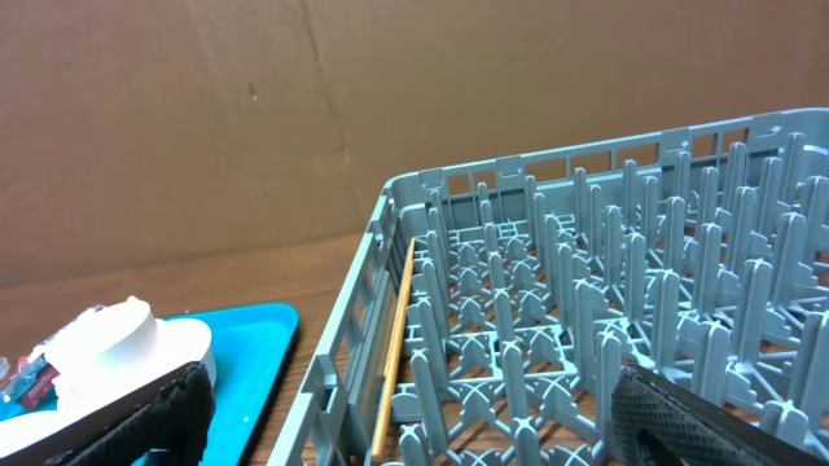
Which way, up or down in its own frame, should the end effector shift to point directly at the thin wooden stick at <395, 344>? down
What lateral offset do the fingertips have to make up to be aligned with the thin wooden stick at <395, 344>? left 1.4 centimetres
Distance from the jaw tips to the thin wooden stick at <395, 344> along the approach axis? ~21.0 centimetres
